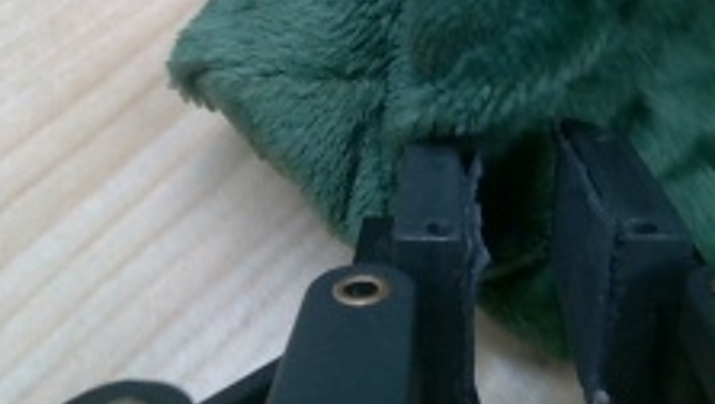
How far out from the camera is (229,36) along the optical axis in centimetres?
10.2

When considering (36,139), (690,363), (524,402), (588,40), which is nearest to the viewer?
(690,363)

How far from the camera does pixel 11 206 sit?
15.0cm

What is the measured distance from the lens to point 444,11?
0.087 meters

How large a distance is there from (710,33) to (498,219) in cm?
4.5

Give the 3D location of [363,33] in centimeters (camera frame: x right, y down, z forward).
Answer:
(0.1, -2.4, 9.8)

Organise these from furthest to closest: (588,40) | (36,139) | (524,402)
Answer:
(36,139) > (524,402) > (588,40)

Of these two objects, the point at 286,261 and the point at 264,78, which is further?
the point at 286,261

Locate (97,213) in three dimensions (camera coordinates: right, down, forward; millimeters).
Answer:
(-51, 2, 147)

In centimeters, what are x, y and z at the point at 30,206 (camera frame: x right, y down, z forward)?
(-6.5, 0.0, 15.0)

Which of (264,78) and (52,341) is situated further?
(52,341)

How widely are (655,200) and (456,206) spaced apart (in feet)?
0.075

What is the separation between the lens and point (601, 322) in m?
0.076

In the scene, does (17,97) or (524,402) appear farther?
(17,97)

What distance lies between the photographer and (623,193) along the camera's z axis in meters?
0.078

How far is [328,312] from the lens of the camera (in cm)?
7.0

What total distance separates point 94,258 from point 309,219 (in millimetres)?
42

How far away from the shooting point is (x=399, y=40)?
9.6 cm

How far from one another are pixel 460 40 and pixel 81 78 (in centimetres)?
10.4

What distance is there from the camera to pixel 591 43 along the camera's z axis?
0.093 m

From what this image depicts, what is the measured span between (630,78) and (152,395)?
0.075 metres

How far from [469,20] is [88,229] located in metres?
0.093

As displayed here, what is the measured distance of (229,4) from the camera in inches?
4.07
